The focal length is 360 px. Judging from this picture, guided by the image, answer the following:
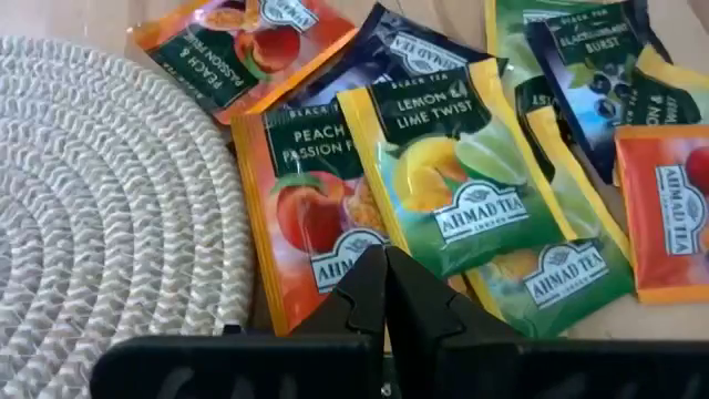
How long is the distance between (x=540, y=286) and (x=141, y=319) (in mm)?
129

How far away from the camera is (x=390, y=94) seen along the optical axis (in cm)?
13.8

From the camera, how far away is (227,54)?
0.492 ft

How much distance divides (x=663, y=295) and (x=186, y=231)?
16.6cm

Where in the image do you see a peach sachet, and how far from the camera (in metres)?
(305, 211), 0.121 metres

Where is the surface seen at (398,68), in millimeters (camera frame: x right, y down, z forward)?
(17, -56, 149)

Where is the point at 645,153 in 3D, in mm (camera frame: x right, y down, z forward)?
(111, -19, 137)

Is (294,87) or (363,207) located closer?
(363,207)

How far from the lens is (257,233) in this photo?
0.398 ft

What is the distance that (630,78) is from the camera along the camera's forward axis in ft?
0.49

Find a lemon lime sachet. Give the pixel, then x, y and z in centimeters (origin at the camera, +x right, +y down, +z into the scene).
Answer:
(454, 178), at (3.4, -0.8, 12.7)

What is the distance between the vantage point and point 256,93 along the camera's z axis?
0.473 feet

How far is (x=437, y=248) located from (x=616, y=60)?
12.1 centimetres

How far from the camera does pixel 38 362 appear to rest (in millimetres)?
105

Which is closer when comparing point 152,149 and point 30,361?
point 30,361

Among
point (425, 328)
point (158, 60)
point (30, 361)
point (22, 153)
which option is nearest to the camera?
point (425, 328)

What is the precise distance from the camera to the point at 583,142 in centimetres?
14.2

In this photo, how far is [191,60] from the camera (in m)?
0.15

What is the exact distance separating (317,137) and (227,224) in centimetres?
4.4
